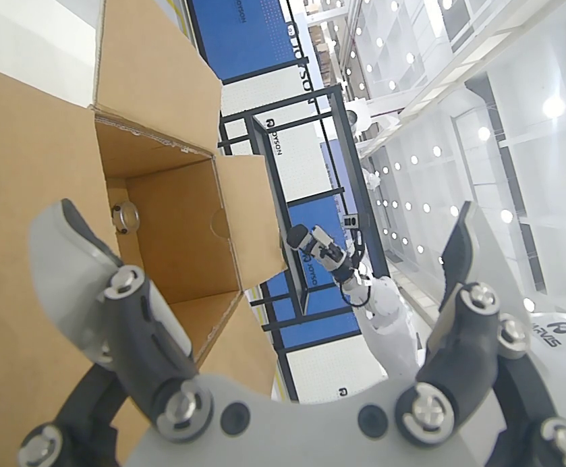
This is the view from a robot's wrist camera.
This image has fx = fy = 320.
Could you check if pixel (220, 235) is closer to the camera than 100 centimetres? yes
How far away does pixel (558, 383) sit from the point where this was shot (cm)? 33.8 centimetres
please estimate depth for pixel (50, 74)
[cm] 41.2 centimetres
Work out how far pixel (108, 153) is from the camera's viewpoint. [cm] 35.1 centimetres
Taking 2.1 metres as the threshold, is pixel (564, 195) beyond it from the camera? yes
